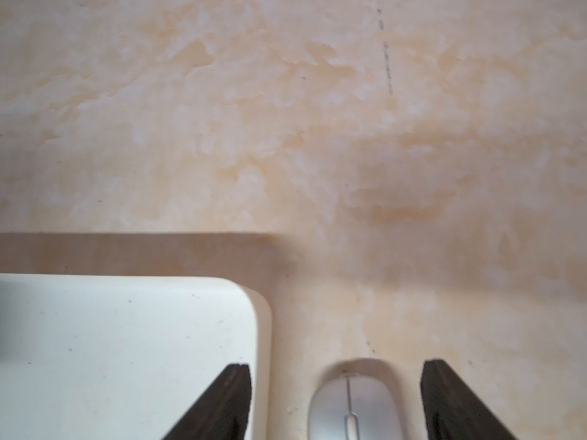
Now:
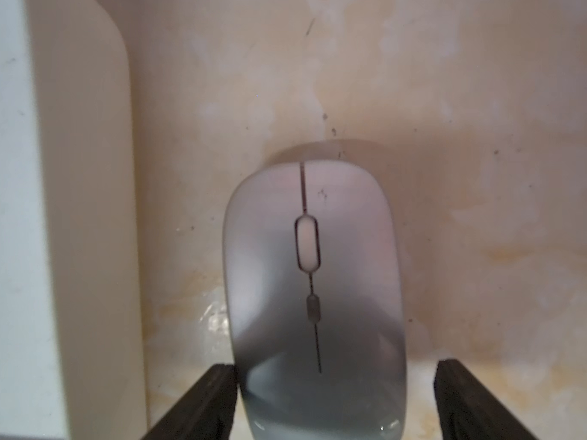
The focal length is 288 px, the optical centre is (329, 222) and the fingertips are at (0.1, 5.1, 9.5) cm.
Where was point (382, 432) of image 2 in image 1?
out of view
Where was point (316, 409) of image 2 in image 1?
out of view
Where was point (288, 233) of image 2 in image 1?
[342, 425]
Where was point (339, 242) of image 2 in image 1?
[369, 426]
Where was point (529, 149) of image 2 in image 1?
[490, 360]
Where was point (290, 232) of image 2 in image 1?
[343, 425]
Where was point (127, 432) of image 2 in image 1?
out of view
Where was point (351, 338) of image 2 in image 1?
out of view
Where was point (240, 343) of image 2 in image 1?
out of view
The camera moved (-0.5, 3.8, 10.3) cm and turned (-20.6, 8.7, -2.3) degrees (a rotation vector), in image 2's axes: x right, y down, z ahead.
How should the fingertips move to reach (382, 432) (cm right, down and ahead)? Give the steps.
Same point in image 1: out of view, so can't triangulate
Depth by eye ≈ 8.9 cm
Right of the camera ≈ 1.6 cm
Down from the camera ≈ 6.0 cm
Offset = (right, down, depth) − fingertips = (1.6, 6.0, 8.9) − (0.1, 5.1, 9.5) = (1.5, 0.9, -0.6) cm
If I closed now, would that point be between the fingertips? yes
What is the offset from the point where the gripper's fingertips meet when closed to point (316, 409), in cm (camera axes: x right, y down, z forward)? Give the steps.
Same point in image 1: out of view, so can't triangulate
Depth by eye ≈ 8.7 cm
Right of the camera ≈ -0.4 cm
Down from the camera ≈ 5.3 cm
Offset = (right, down, depth) − fingertips = (-0.4, 5.3, 8.7) − (0.1, 5.1, 9.5) = (-0.5, 0.2, -0.8) cm
If I closed now, would that point be between the fingertips? yes
